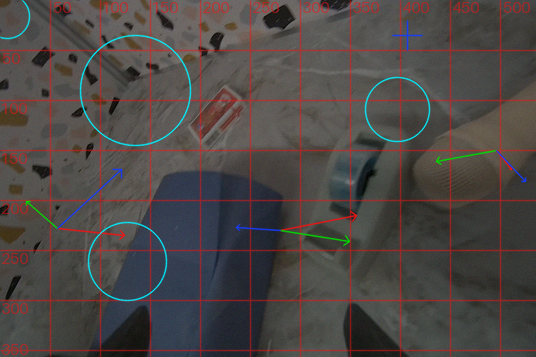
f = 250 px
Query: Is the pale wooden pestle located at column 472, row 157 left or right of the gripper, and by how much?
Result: right 14.5 cm
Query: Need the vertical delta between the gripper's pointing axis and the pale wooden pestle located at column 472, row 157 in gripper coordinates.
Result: up 2.7 cm
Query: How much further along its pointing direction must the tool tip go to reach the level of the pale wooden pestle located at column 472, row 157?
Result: 8.3 cm
